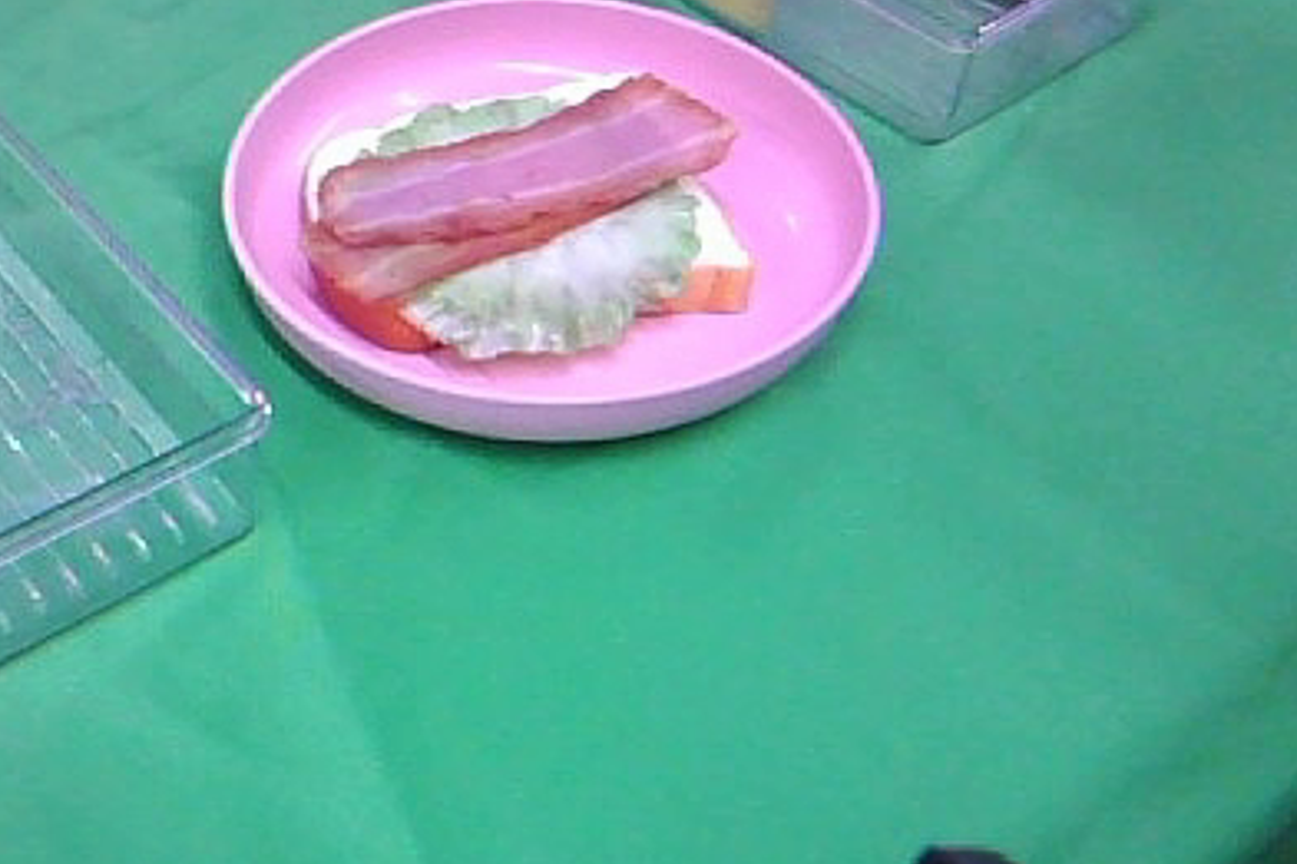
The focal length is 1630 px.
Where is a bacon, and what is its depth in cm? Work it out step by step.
Location: (640, 134)
Endpoints: (330, 231), (720, 115)
Span in the image = sqrt((720 - 330)^2 + (231 - 115)^2) = 407 px
True span: about 13.5 cm
Distance from the camera = focal length * true span / span in the image = 1630 * 13.5 / 407 = 54.1 cm
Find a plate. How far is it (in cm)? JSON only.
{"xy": [795, 183], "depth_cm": 55.2}
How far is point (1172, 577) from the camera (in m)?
0.460
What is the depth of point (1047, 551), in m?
0.466
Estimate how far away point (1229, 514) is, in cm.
47.5
